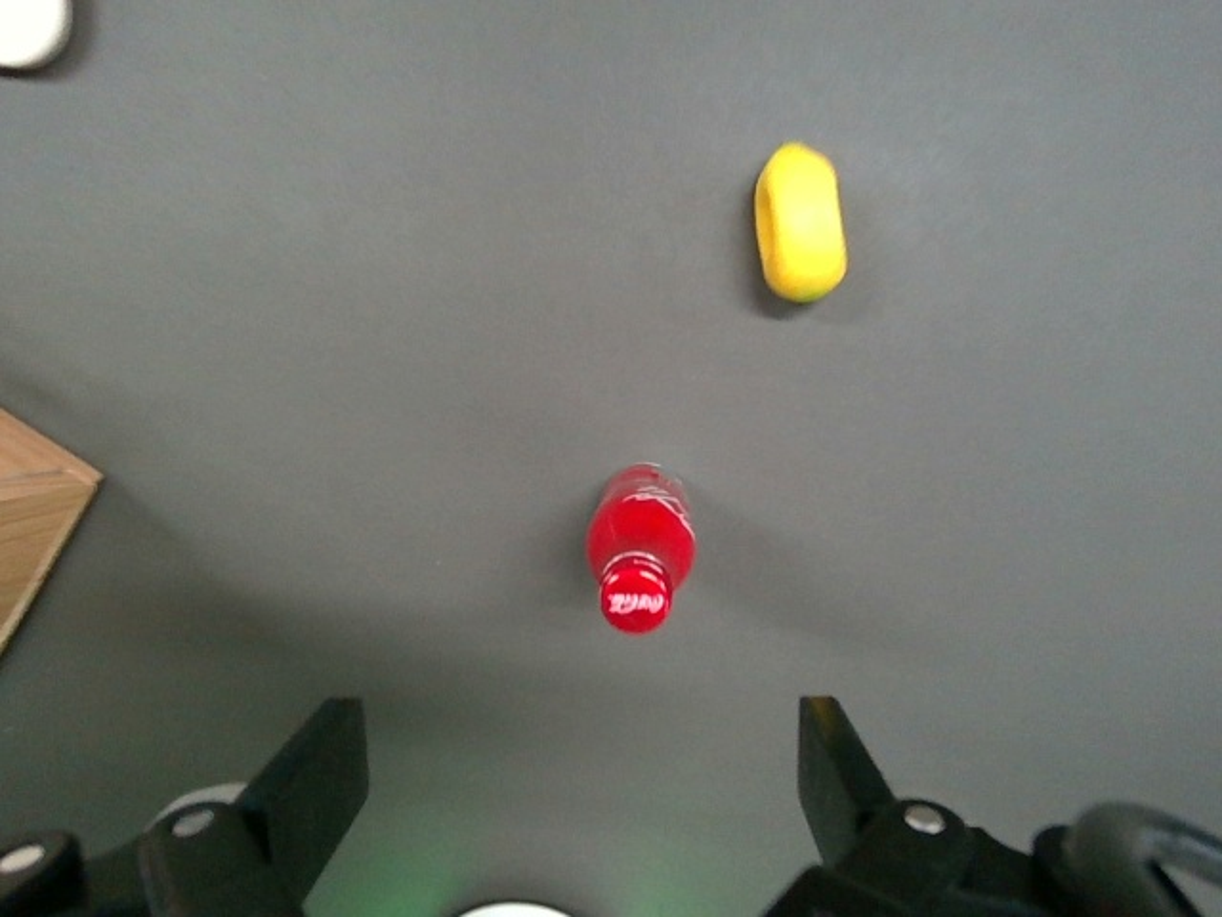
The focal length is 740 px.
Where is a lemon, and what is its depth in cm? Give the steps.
Position in the image: (802, 224)
Endpoints: (788, 141), (809, 303)
Size in the image = sqrt((809 - 788)^2 + (303 - 141)^2) = 163 px
True size ≈ 8.9 cm
Distance from the camera = focal length * true size / size in the image = 740 * 8.9 / 163 = 40.4 cm
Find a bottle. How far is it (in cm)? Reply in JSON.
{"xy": [638, 543], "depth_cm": 30.0}
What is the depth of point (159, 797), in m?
0.493
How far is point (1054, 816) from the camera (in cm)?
48.3
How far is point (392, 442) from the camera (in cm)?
45.9
